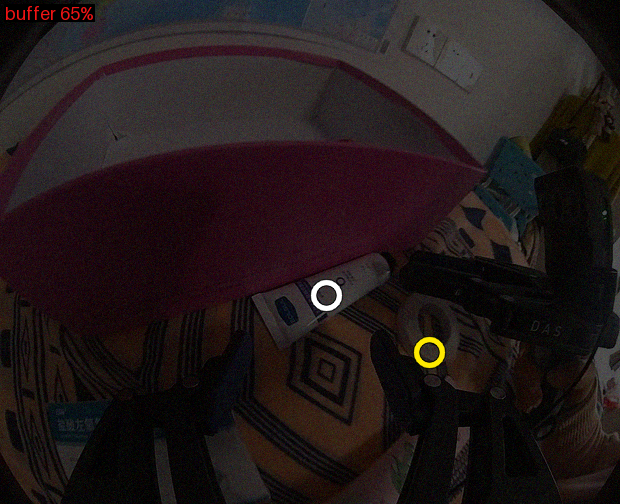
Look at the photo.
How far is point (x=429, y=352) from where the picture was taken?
~14.8 centimeters.

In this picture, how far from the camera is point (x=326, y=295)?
~14.5 centimeters.

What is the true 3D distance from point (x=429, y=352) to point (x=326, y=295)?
~8.6 centimeters.

